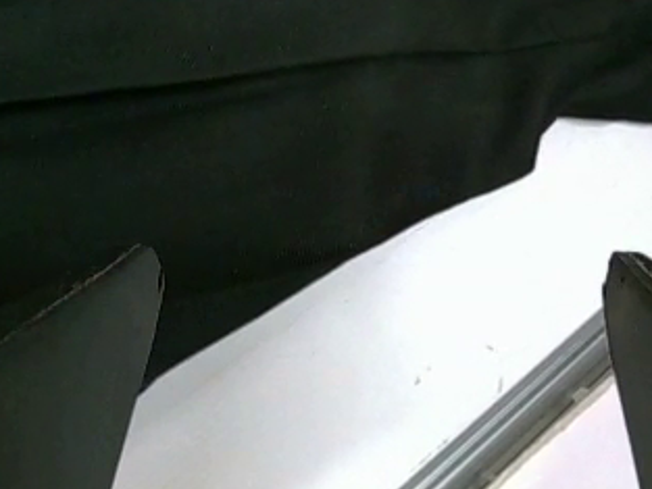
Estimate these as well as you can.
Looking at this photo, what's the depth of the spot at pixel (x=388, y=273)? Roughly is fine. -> around 31 cm
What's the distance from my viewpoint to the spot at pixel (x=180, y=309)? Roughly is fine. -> around 26 cm
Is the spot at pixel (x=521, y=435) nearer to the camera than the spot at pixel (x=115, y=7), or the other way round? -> the spot at pixel (x=115, y=7)
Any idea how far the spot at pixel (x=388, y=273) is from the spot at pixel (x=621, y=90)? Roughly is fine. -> around 14 cm
